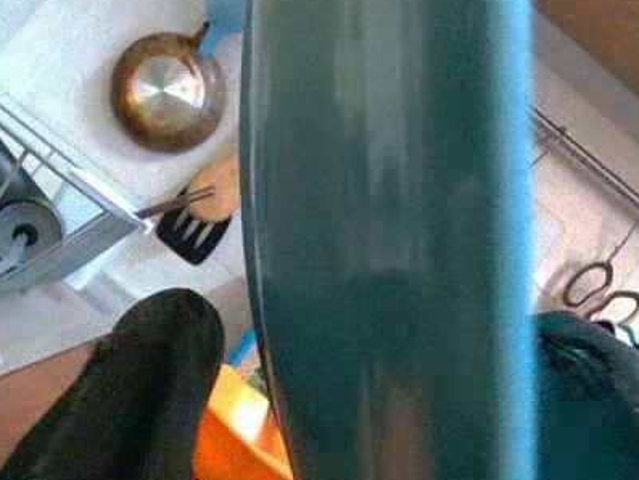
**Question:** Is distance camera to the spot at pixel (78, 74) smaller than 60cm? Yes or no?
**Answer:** no

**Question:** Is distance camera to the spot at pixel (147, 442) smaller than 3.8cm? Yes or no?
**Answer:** no

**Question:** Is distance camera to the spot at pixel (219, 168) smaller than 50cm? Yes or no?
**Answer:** no

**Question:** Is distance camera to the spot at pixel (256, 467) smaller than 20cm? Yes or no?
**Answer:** no

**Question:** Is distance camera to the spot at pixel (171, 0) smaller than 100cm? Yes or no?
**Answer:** yes

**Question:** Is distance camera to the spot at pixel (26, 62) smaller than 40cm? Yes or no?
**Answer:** no

